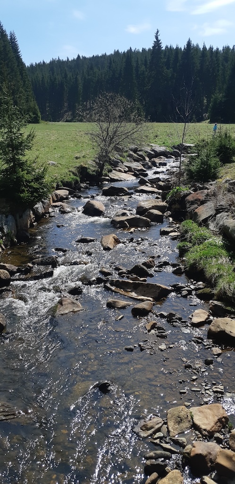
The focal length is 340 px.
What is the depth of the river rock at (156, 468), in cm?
568.8
